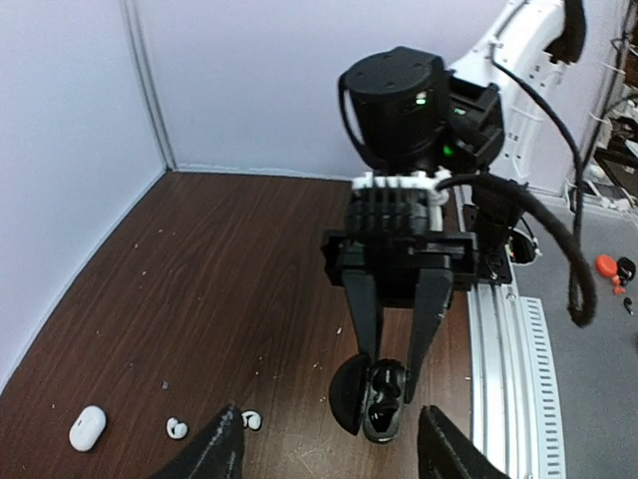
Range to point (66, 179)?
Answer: 50.7 cm
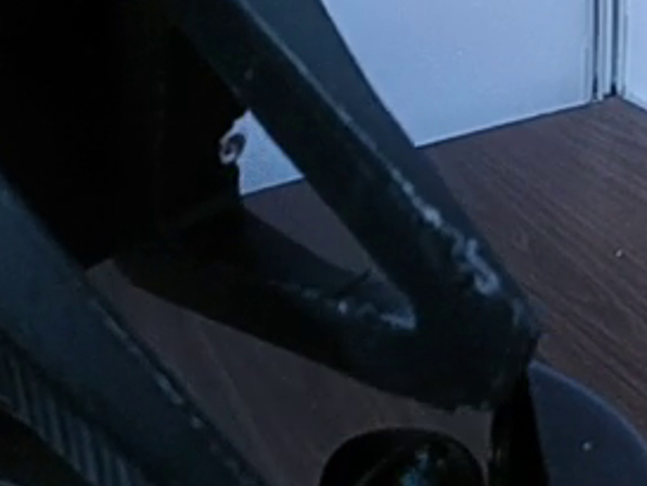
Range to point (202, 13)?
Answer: 8.9 cm
